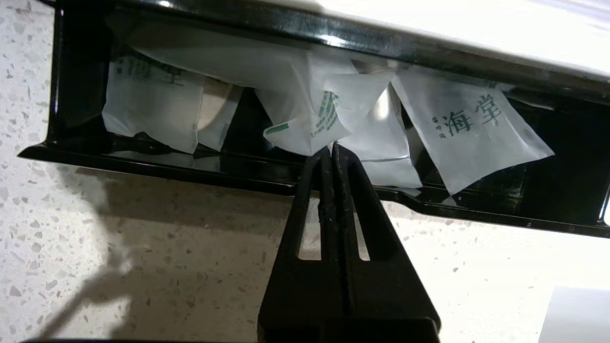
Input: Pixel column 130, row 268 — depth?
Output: 0.164 m
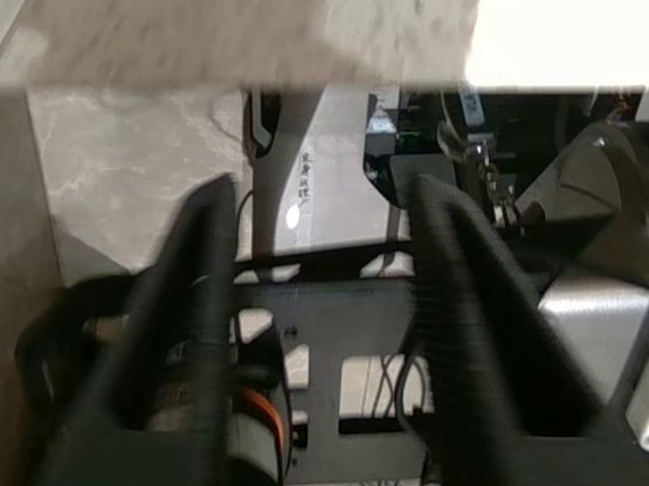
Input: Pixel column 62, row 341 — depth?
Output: 0.345 m
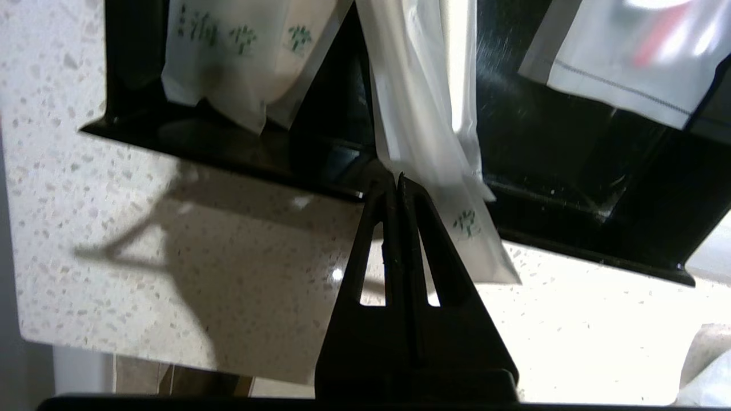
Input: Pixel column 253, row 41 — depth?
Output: 0.115 m
